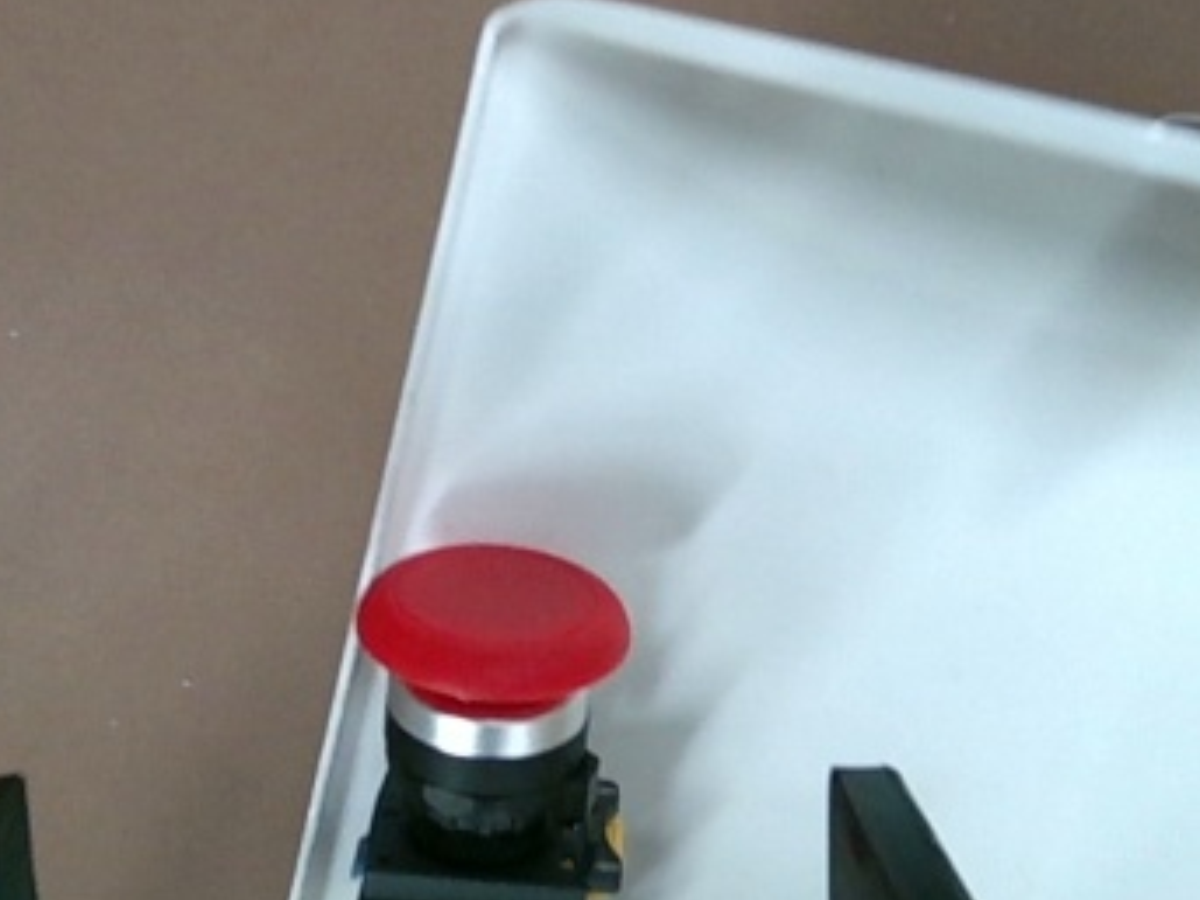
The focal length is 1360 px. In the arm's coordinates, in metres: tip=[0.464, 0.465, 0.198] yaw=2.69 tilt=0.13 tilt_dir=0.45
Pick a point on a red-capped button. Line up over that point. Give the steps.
Red-capped button: at (484, 789)
Spot straight below the gripper: (450, 707)
Offset right in the picture ≈ 0.004 m
Offset up in the picture ≈ -0.013 m
Picture right, in the arm's axes = (cos(yaw), sin(yaw)) = (cos(2.69), sin(2.69)) = (-0.900, 0.436)
Picture up, in the arm's axes = (-sin(yaw), cos(yaw)) = (-0.436, -0.900)
Move = offset right · picture right + offset up · picture up = 0.004 · (-0.900, 0.436) + (-0.013) · (-0.436, -0.900) = (0.002, 0.013) m
New position = tip + move = (0.464, 0.465) + (0.002, 0.013) = (0.466, 0.478) m
Distance to move = √(0.002² + 0.013²) = 0.013 m
Lined up already (within 0.02 m)? 0.013 < 0.02, so yes
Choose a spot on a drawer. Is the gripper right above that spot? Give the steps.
Drawer: at (1138, 509)
Spot straight below the gripper: (450, 707)
Offset right in the picture ≈ 0.102 m
Offset up in the picture ≈ 0.017 m
Picture right, in the arm's axes = (cos(yaw), sin(yaw)) = (cos(2.69), sin(2.69)) = (-0.900, 0.436)
Picture up, in the arm's axes = (-sin(yaw), cos(yaw)) = (-0.436, -0.900)
Move = offset right · picture right + offset up · picture up = 0.102 · (-0.900, 0.436) + 0.017 · (-0.436, -0.900) = (-0.099, 0.029) m
New position = tip + move = (0.464, 0.465) + (-0.099, 0.029) = (0.365, 0.494) m
Distance to move = √((-0.099)² + 0.029²) = 0.103 m
Lined up (within 0.02 m)? 0.103 ≥ 0.02, so no
